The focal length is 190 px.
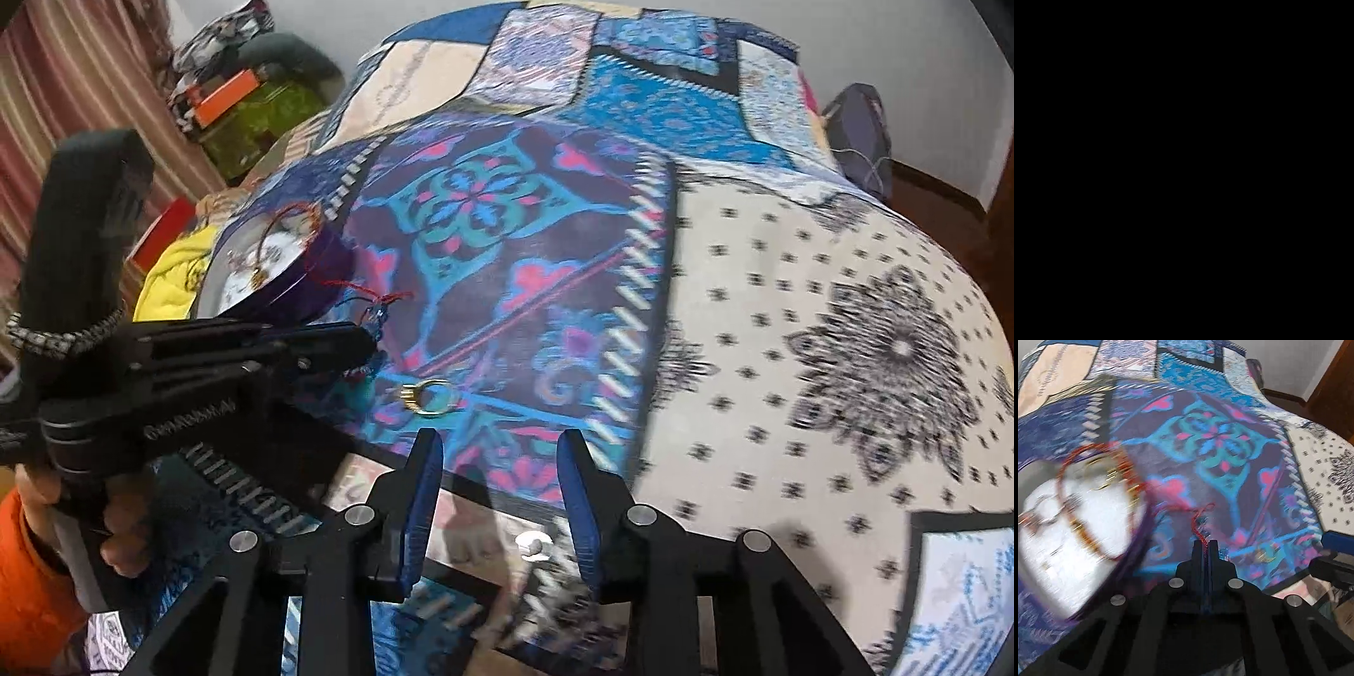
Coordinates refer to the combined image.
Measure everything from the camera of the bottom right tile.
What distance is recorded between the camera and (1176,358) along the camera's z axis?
0.40 metres

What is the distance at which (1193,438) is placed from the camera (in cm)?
15.3

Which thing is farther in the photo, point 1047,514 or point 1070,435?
point 1070,435

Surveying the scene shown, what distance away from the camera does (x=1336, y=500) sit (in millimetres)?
177

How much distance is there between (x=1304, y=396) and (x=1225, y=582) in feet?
7.70

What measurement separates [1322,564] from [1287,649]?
3.13 inches

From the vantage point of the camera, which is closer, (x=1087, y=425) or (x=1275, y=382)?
(x=1087, y=425)

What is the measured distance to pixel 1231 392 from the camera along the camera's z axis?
0.41m

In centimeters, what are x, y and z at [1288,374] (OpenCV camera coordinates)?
(96.6, -131.1, 128.3)

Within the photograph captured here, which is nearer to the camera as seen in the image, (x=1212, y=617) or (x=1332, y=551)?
(x=1212, y=617)

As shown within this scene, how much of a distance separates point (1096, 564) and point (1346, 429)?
197.5 cm

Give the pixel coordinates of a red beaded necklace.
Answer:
(1096, 497)

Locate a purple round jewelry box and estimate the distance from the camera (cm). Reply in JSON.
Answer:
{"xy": [1077, 528], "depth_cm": 9.2}

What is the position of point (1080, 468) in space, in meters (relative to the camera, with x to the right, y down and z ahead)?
(-0.070, -0.025, 0.107)

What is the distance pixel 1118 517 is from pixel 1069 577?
0.04 metres

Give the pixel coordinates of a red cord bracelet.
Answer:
(1195, 523)

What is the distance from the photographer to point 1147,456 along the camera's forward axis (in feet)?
0.47

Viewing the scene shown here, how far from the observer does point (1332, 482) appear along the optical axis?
0.629 feet

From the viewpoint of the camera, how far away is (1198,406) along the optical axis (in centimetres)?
17.5

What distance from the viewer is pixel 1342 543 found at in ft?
0.38
